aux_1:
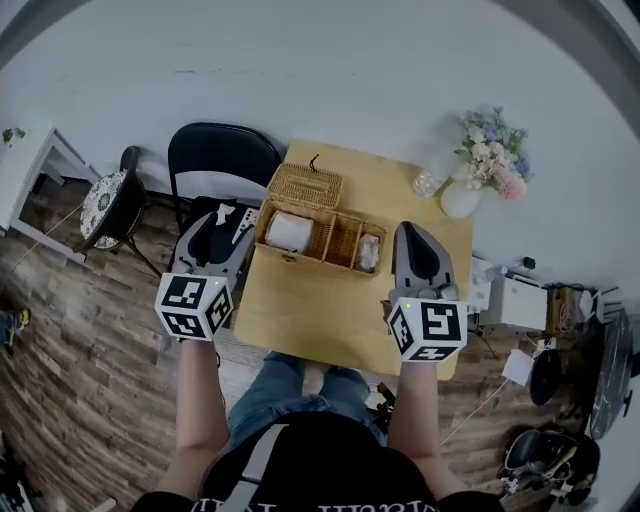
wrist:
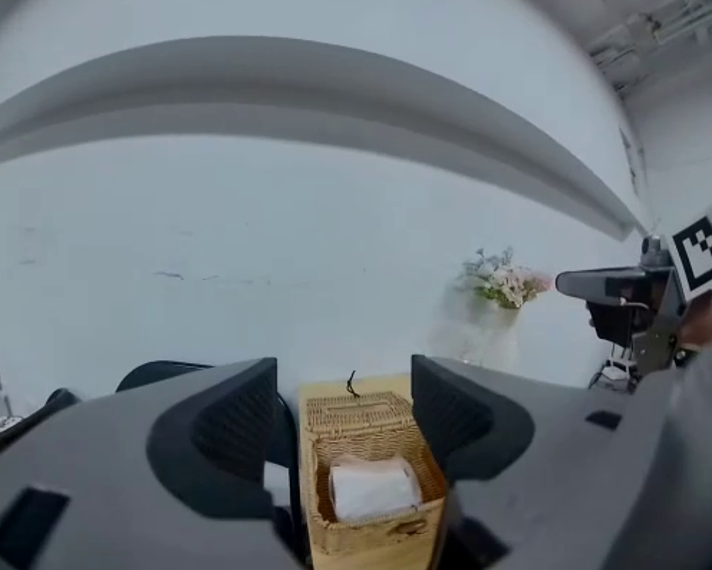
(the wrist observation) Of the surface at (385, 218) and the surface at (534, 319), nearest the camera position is the surface at (385, 218).
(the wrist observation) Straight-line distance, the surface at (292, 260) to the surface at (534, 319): 921 mm.
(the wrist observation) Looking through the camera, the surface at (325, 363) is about 521 mm away.
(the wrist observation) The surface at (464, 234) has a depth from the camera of 587 mm.
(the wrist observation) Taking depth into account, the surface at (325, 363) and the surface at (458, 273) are 438 mm apart.
